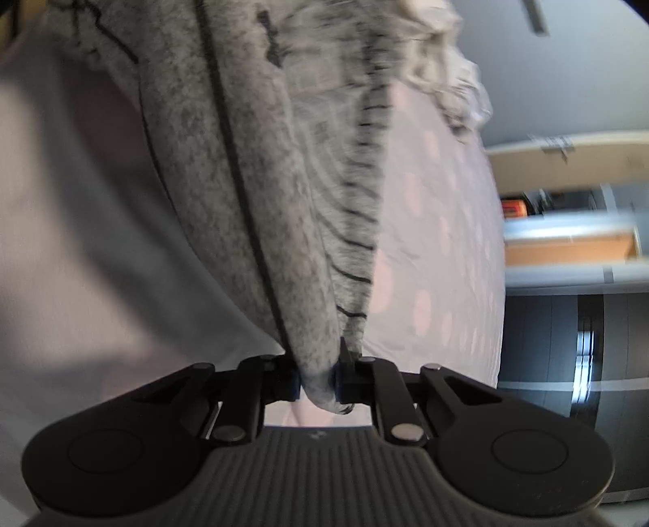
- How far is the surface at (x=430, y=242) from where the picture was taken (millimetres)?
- 471 mm.
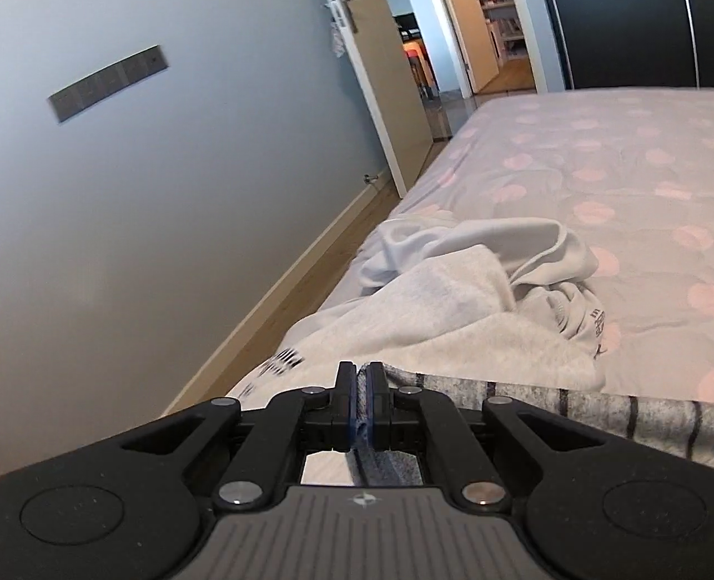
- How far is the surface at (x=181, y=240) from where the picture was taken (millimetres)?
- 1111 mm.
